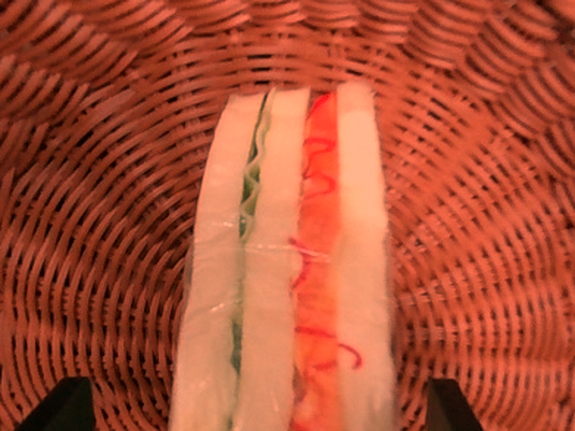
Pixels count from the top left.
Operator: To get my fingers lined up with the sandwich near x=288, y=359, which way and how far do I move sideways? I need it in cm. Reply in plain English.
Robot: For the fingers to line up with the sandwich near x=288, y=359, the hand should shift 0.8 cm to the right.
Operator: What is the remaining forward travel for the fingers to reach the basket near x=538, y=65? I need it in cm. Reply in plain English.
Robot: The basket near x=538, y=65 lies ahead of the gripper tips, along the gripper axis, by 2.4 cm.
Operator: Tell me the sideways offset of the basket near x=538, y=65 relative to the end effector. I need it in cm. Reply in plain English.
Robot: The off-center distance of the basket near x=538, y=65 from the gripper centerline is 8.3 cm to the right.
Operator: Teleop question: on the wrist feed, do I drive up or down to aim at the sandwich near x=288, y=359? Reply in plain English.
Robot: The gripper, to aim squarely at the sandwich near x=288, y=359, must move in the image up.
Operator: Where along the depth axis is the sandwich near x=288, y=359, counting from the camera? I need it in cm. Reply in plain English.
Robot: The picture puts the sandwich near x=288, y=359 at a depth of 12.6 cm.
